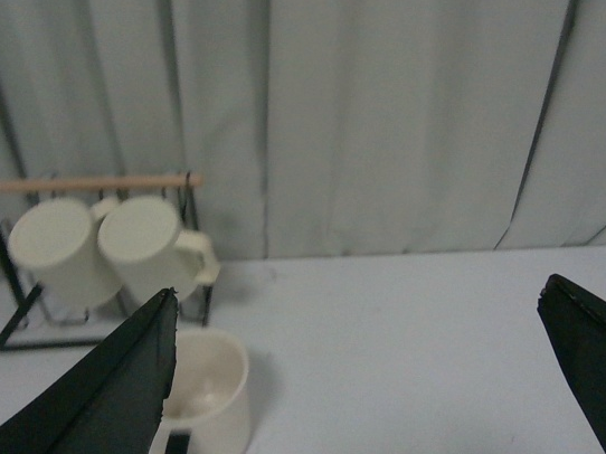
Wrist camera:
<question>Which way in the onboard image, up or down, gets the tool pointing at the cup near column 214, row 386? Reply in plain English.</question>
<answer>Down, toward the cup near column 214, row 386.</answer>
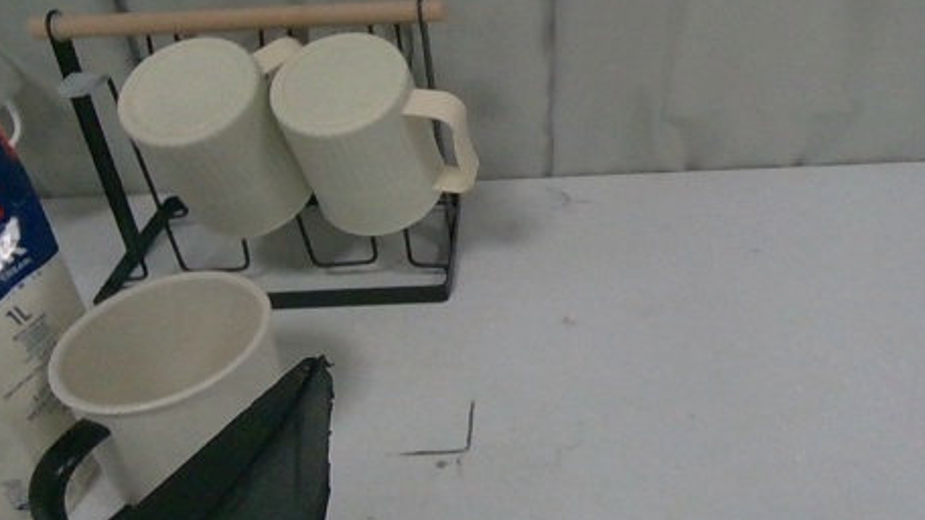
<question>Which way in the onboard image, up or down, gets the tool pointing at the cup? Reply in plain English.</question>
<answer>Down, toward the cup.</answer>
